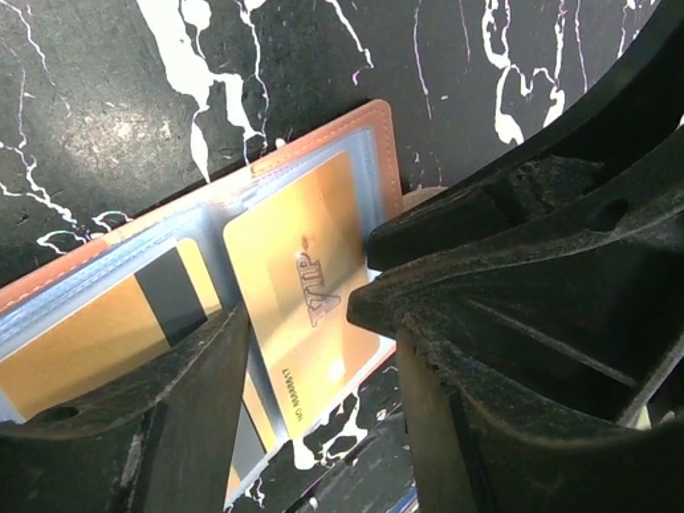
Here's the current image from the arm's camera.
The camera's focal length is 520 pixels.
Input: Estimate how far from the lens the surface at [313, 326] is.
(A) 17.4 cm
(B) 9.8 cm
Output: A
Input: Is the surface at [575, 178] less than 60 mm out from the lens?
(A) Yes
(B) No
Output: B
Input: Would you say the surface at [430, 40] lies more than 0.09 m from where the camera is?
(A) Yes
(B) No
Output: A
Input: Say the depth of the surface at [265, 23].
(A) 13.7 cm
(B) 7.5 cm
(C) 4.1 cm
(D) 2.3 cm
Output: A
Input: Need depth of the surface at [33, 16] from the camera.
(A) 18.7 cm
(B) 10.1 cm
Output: B
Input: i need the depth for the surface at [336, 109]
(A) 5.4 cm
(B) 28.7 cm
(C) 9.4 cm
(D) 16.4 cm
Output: D
